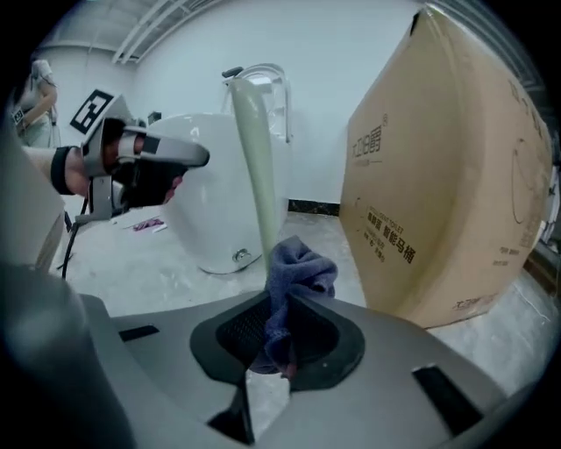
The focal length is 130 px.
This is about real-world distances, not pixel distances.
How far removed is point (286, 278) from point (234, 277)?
1.093 ft

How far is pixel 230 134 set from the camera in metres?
0.23

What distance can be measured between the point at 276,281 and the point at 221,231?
0.853ft

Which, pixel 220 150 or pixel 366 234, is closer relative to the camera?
pixel 220 150

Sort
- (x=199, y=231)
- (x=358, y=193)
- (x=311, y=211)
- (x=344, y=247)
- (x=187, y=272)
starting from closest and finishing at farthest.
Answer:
(x=199, y=231) < (x=187, y=272) < (x=358, y=193) < (x=344, y=247) < (x=311, y=211)

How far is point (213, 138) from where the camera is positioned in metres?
0.21

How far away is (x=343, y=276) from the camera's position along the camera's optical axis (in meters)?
0.39

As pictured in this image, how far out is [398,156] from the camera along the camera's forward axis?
0.690 ft

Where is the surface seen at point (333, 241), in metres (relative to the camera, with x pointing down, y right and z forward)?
(0.078, 0.244, 0.598)

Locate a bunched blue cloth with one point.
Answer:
(300,267)

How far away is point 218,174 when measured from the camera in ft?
0.82

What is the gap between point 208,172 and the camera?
0.770 ft

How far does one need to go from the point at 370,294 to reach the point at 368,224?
0.670ft

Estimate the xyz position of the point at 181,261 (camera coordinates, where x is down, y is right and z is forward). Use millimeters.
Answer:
(139, -380, 421)

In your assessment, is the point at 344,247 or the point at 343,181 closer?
the point at 344,247

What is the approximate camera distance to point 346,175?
707mm

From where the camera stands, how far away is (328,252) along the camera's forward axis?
518 mm

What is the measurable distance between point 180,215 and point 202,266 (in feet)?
0.64
